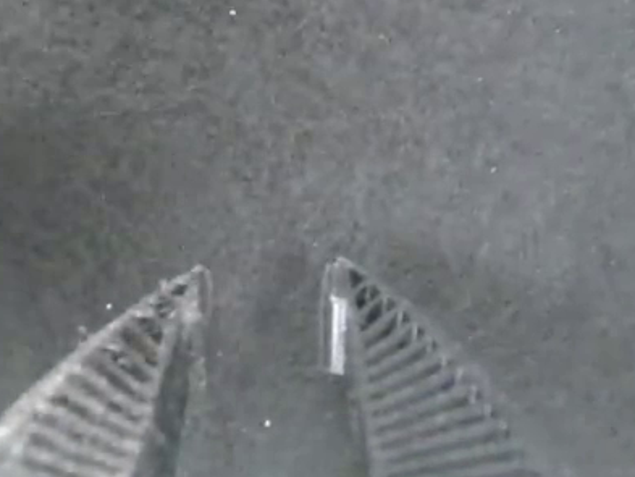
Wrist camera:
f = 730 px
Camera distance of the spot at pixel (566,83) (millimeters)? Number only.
146
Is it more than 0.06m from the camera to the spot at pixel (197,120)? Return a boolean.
true
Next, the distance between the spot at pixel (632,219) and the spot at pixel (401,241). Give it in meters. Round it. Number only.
0.05
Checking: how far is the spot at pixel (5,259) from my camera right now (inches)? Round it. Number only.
5
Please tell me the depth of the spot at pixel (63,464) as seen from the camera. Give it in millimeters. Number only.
87
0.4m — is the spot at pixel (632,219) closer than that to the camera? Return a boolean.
true
